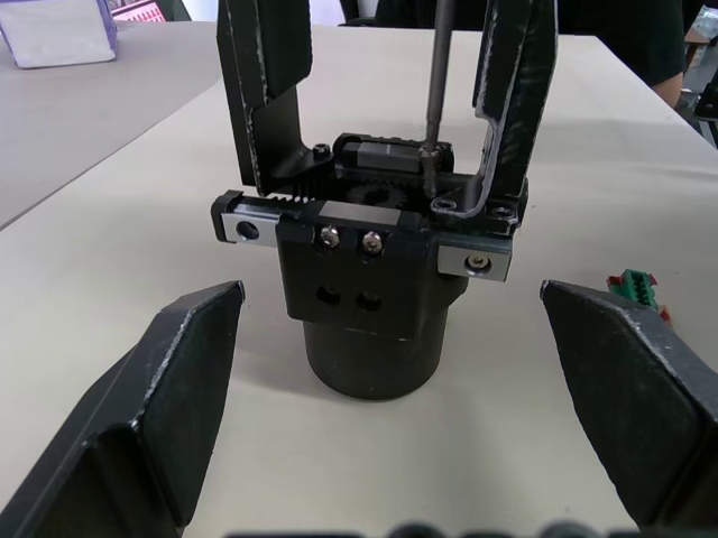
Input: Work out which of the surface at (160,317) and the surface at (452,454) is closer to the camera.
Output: The surface at (160,317) is nearer.
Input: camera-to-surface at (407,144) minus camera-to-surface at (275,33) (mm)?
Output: 37 mm farther.
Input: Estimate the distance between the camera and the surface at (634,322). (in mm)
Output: Its depth is about 72 mm.
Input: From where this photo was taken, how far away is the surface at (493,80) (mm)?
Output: Close to 79 mm.
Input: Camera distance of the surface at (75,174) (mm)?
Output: I'd say 268 mm.
